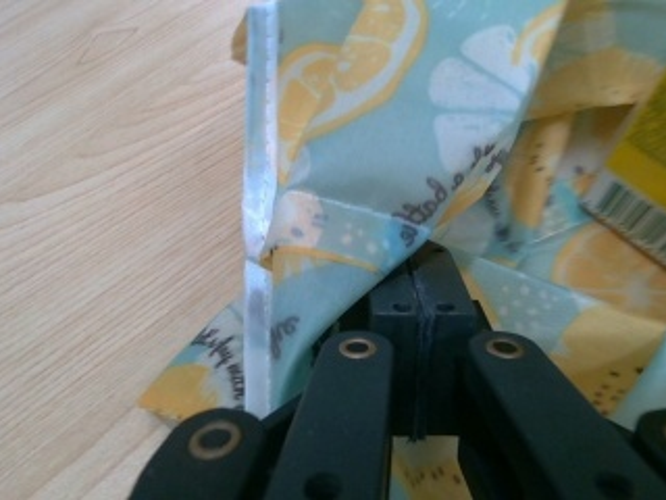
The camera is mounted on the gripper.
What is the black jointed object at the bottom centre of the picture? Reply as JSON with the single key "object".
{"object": "gripper"}
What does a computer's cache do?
A cache keeps copies of often-used data close at hand so it can be fetched faster.
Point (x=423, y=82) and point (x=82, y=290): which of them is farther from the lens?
point (x=82, y=290)
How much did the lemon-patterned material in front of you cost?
I can't tell what it cost from a photo.
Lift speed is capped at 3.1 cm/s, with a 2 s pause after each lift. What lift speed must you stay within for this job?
I must keep my lift speed to 3.1 cm/s or less.
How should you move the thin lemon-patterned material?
Lift slowly, without snagging or tearing it
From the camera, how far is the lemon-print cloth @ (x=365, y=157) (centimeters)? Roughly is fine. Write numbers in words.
ten centimetres
